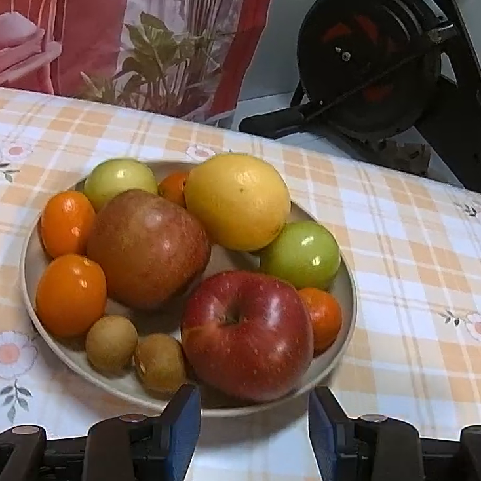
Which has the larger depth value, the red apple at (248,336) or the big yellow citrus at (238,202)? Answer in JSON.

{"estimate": "big yellow citrus"}

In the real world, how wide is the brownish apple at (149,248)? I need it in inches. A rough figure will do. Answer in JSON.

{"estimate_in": 2}

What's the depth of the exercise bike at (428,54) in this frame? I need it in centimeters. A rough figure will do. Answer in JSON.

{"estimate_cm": 113}

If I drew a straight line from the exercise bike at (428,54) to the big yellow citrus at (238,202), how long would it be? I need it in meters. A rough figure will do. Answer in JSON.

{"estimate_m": 1.13}

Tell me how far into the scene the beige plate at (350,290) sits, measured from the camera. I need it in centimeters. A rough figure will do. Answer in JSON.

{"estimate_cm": 30}

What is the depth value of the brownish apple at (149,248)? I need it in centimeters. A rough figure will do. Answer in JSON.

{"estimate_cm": 23}

